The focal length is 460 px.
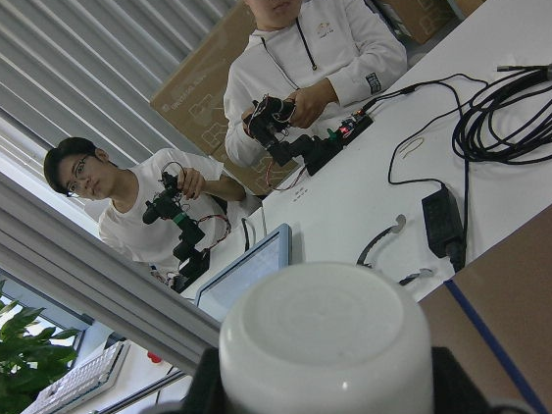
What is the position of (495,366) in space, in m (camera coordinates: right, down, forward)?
(0.204, 0.148, 0.416)

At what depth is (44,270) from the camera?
0.423 meters

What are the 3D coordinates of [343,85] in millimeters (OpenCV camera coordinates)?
(185, -332, 1243)

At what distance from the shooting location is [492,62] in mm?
857

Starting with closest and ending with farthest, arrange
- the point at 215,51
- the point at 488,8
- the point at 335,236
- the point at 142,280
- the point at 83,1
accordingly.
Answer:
the point at 142,280 → the point at 335,236 → the point at 488,8 → the point at 215,51 → the point at 83,1

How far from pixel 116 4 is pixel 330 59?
7.025 ft

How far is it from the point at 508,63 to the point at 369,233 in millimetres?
406

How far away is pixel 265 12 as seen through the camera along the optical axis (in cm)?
131.1

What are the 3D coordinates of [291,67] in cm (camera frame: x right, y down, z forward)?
(4.7, -42.1, 137.2)

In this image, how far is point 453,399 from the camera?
0.123m

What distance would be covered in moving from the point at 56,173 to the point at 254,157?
0.625 metres

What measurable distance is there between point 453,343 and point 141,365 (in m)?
0.845

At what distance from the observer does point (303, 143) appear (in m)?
1.102

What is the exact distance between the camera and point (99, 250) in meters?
0.433

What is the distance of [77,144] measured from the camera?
1502mm

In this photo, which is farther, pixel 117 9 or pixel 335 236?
pixel 117 9

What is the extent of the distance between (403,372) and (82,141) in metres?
1.579

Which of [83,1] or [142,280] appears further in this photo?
[83,1]

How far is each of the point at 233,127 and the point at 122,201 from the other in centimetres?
45.8

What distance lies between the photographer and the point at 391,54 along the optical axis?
1264 mm

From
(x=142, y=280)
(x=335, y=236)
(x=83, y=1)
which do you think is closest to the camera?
(x=142, y=280)

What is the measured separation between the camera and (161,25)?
3.005 metres

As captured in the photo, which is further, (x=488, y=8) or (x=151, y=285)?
(x=488, y=8)
